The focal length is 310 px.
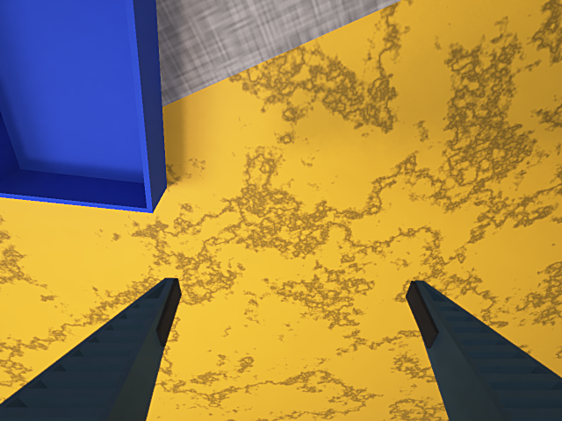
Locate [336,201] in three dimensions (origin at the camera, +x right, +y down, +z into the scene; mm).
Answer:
(41, -7, 228)

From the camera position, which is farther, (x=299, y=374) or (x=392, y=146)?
(x=299, y=374)

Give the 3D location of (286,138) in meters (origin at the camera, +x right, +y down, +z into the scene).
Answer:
(0.004, -0.046, 0.200)

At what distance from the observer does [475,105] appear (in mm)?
191

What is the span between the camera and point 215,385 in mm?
368

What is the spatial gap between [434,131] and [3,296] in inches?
14.66

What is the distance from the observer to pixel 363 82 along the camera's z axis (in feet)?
0.598

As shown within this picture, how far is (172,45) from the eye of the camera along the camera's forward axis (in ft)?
0.551

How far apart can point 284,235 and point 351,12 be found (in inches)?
5.96

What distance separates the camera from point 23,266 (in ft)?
0.837

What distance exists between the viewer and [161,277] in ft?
0.875

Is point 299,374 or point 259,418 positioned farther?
point 259,418

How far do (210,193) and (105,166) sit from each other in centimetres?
6.8

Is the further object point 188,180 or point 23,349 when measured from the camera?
point 23,349

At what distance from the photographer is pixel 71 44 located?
164mm

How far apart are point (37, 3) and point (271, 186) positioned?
15.6 centimetres

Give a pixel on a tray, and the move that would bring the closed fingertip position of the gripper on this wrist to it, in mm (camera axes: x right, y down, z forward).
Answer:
[82,103], offset (-121, -95, 45)

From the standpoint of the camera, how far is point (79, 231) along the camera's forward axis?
23.7 centimetres
